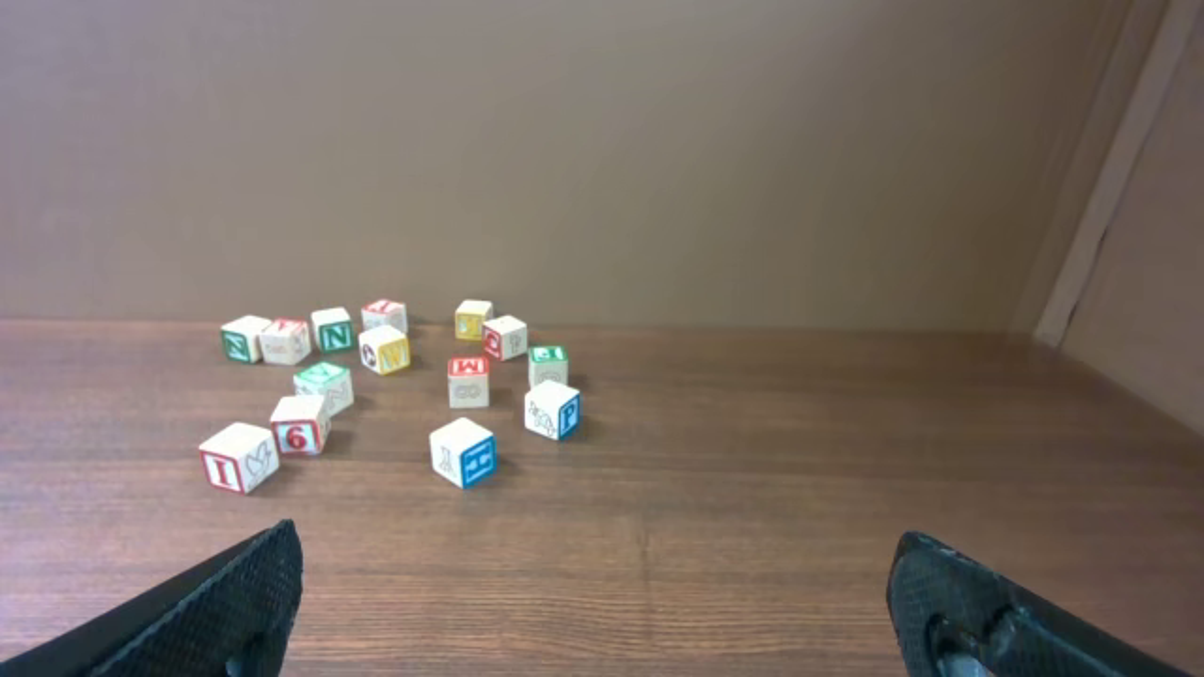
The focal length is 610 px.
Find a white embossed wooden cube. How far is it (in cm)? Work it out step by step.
Position in the image: (298, 416)
Endpoints: (301, 395), (301, 454)
Size in pixels = 454 − 395 = 59 px
Physical size ≈ 4.1 cm
Distance from the camera = focal length × physical size ÷ size in pixels = 610 × 4.1 ÷ 59 = 42.4 cm
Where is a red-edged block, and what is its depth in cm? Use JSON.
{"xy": [461, 365], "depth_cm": 48.4}
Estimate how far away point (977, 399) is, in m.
0.537
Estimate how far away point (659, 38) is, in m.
0.538
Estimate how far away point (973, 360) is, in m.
0.610
